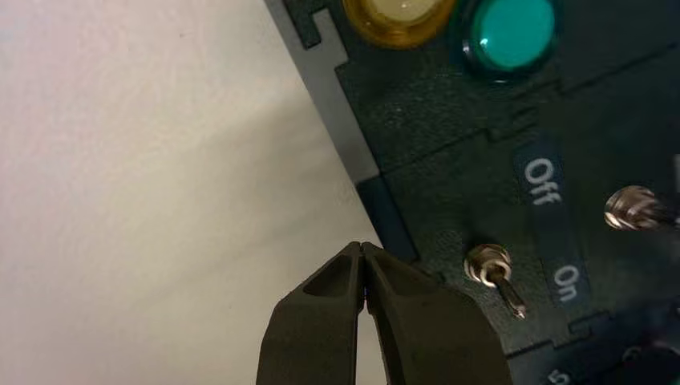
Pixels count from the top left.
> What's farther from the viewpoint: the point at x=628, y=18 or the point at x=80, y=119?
the point at x=80, y=119
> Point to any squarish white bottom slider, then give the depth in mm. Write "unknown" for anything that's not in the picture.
unknown
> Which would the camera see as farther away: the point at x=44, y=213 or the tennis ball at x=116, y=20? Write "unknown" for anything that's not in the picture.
unknown
